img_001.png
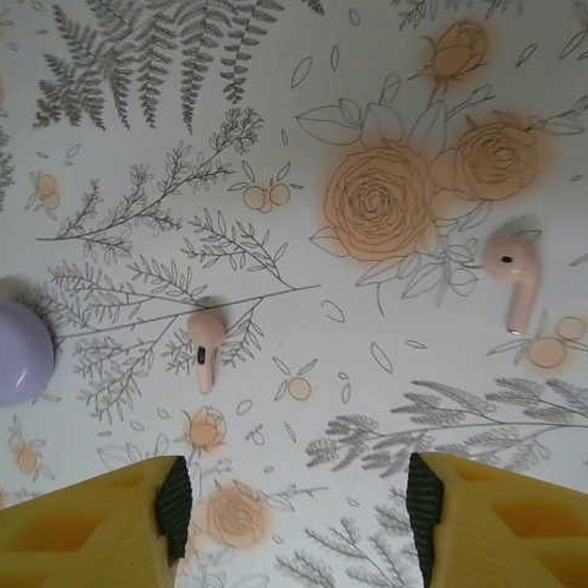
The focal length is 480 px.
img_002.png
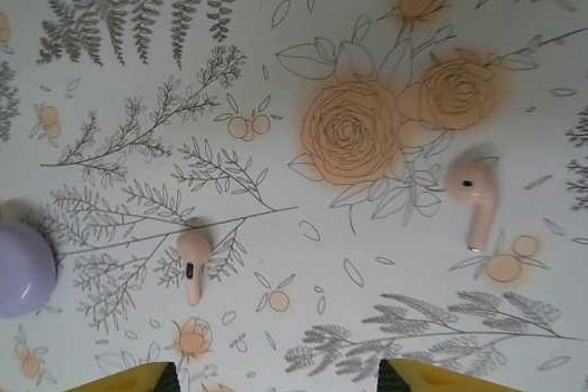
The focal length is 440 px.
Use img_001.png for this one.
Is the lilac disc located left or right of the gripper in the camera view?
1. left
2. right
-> 1.
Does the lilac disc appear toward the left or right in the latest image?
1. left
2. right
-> 1.
